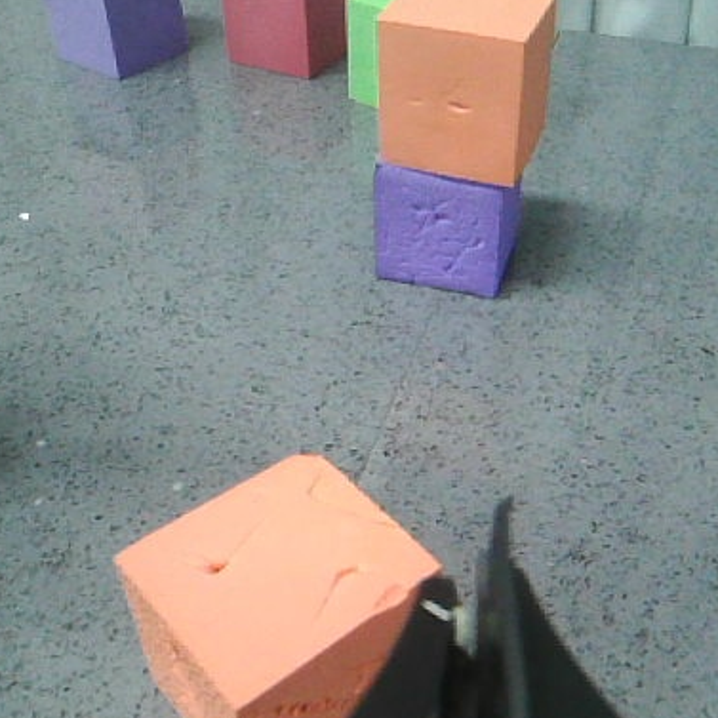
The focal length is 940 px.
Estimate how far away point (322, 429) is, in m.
0.368
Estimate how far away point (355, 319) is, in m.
0.422
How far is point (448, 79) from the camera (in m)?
0.374
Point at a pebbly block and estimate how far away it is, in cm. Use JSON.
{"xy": [444, 229], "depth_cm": 42.0}
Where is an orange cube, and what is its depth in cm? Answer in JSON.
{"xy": [465, 44], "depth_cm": 36.4}
